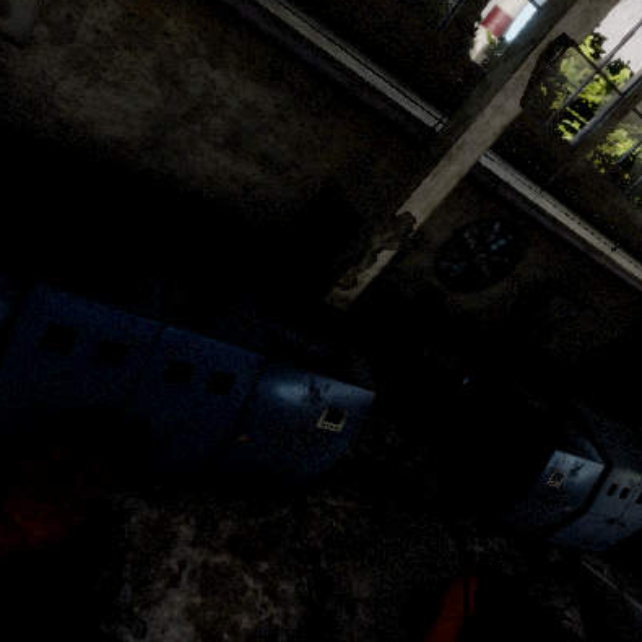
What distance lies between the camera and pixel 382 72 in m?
8.03

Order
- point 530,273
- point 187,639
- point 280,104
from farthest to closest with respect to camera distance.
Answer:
point 530,273 → point 280,104 → point 187,639

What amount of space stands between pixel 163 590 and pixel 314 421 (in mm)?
2092

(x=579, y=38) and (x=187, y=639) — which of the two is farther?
(x=579, y=38)

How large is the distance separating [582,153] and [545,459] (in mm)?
6523

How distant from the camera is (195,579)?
5.19 metres

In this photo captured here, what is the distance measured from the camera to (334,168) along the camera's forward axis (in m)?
9.74

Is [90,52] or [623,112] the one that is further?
[623,112]

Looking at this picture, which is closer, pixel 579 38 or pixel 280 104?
pixel 579 38

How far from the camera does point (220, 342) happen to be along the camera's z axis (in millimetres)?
4841

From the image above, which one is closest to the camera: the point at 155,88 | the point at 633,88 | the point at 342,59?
the point at 342,59

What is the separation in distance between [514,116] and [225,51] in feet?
15.0

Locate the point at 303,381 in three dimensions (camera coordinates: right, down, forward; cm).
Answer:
(-18, 62, 549)

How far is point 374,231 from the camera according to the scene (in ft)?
24.3

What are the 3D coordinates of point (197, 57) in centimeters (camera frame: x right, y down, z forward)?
(-193, -413, 796)

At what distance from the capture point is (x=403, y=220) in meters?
7.26

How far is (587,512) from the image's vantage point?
867 cm

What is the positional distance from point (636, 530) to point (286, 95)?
10139 millimetres

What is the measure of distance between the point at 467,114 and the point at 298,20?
2.44m

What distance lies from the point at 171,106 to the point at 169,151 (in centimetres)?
81

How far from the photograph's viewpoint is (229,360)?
16.2 ft

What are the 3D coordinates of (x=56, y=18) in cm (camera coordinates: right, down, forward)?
(-377, -432, 727)

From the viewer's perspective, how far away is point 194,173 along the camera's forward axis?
929 cm
